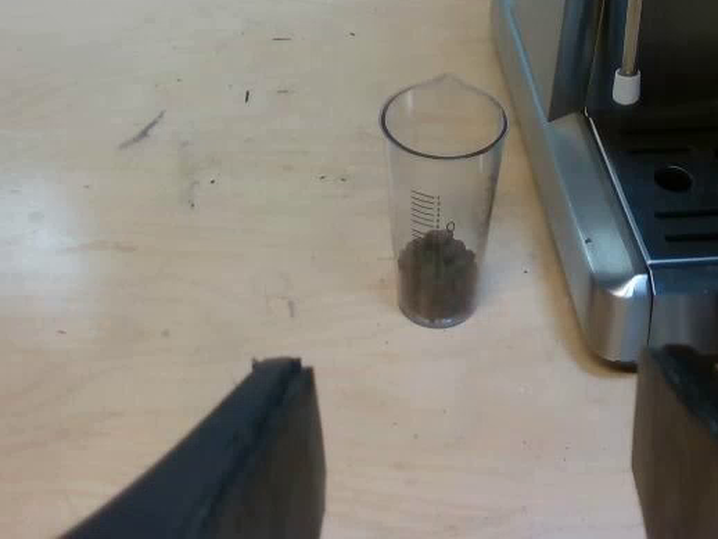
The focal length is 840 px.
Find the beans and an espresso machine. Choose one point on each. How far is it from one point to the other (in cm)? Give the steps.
Beans: pixel (438, 279), depth ≈ 38.4 cm
Espresso machine: pixel (575, 193), depth ≈ 41.1 cm
Offset in the image plane ≈ 7.8 cm
Depth offset = 41.1 − 38.4 = 2.7 cm
Distance = √(offset in the image plane² + depth offset²) = √(7.8² + 2.7²) = 8.3 cm
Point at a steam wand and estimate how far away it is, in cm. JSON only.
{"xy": [634, 0], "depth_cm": 37.9}
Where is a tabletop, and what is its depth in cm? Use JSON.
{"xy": [168, 222], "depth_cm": 45.5}
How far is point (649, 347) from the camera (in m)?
0.374
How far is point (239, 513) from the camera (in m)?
0.083
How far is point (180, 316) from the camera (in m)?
0.409
